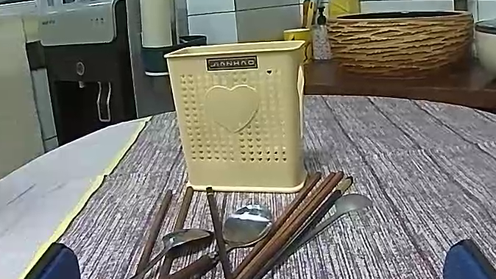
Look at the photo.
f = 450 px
Input: Between the woven basin at [367, 40] and the image centre, which has the smaller pixel x-coordinate, the centre or the object?
(A) the centre
(B) the object
Output: A
Input: Would nudging the camera rightward bring the woven basin at [367, 40] closer to the middle of the view?
(A) yes
(B) no
Output: A
